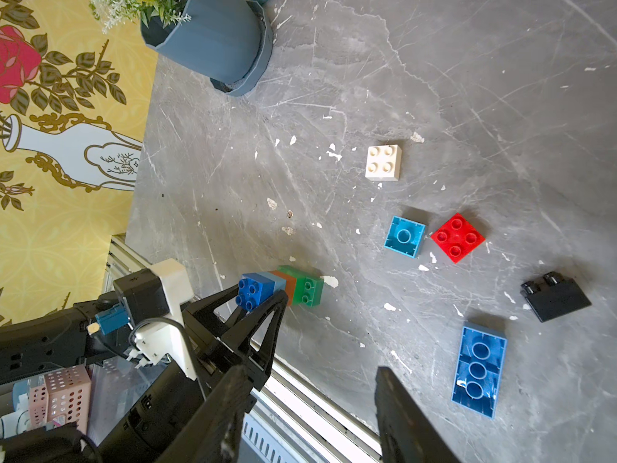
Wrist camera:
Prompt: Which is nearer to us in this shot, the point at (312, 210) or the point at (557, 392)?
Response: the point at (557, 392)

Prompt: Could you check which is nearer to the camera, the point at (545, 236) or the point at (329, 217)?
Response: the point at (545, 236)

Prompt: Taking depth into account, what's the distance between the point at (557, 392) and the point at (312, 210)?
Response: 278 mm

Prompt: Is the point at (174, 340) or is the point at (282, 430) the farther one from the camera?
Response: the point at (282, 430)

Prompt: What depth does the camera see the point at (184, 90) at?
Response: 521 mm

